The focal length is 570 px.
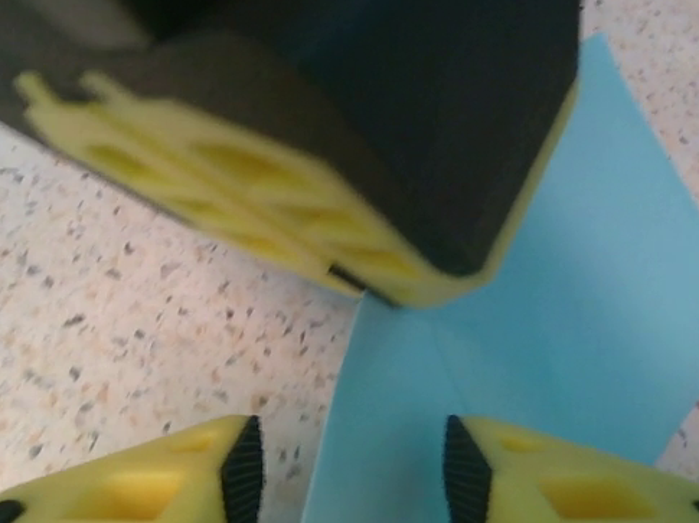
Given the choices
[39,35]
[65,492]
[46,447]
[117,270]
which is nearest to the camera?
[39,35]

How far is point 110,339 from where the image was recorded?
0.13m

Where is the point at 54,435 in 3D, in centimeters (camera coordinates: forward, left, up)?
(11.9, 6.2, -3.7)

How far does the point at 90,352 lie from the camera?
129 millimetres

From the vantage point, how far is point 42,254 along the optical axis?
138mm

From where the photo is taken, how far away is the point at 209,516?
68 millimetres

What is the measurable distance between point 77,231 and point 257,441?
0.08 m

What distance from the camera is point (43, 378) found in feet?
0.41

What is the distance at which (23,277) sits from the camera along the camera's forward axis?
134mm

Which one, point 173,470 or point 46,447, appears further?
point 46,447

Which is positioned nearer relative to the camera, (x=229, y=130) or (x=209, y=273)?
(x=229, y=130)

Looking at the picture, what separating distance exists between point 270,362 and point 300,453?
22 millimetres

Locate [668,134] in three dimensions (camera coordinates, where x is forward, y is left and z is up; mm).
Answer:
(211, -121, 48)

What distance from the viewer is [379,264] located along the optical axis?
0.215ft

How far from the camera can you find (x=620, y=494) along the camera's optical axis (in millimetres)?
68

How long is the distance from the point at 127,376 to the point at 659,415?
13.4 cm

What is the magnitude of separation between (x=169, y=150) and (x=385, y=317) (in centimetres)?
5.8

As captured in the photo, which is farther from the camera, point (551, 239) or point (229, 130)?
point (551, 239)

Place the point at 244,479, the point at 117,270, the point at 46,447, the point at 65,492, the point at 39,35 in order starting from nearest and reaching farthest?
1. the point at 39,35
2. the point at 65,492
3. the point at 244,479
4. the point at 46,447
5. the point at 117,270

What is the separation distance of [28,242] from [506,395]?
4.74 inches

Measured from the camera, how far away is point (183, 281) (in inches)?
5.60

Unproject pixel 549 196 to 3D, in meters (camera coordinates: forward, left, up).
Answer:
(0.144, -0.051, 0.017)
